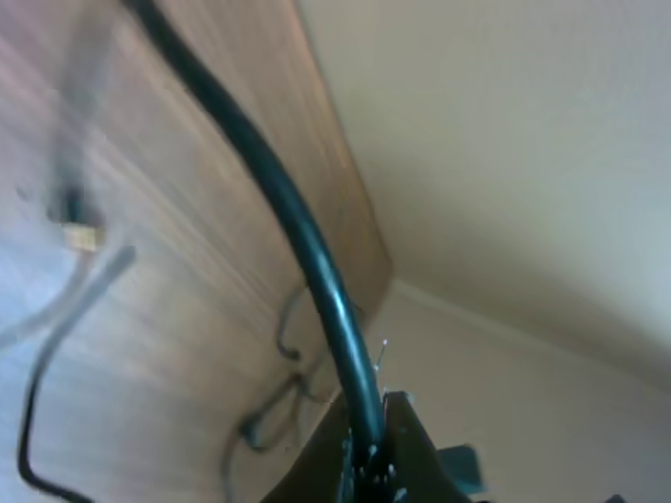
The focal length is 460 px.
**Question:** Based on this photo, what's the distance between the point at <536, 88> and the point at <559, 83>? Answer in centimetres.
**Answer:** 2.3

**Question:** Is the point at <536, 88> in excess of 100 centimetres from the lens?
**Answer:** No.

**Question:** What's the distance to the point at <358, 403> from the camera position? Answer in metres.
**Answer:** 0.076

